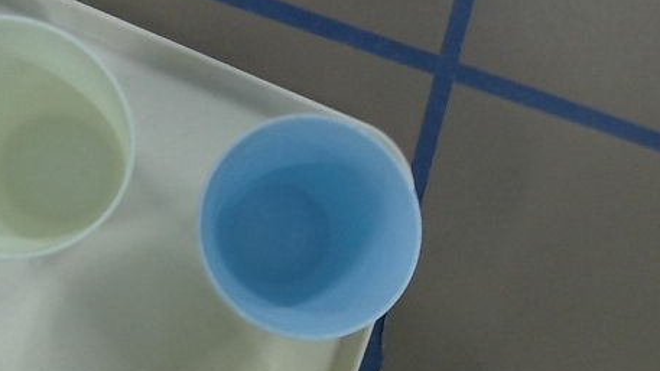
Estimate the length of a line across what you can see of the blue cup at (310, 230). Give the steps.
Real span ≈ 7.4 cm
Endpoints: (310, 114), (310, 338)
Span in pixels = 338 - 114 = 224 px
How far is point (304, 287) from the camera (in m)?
0.291
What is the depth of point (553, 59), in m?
0.333
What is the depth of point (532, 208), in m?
0.329
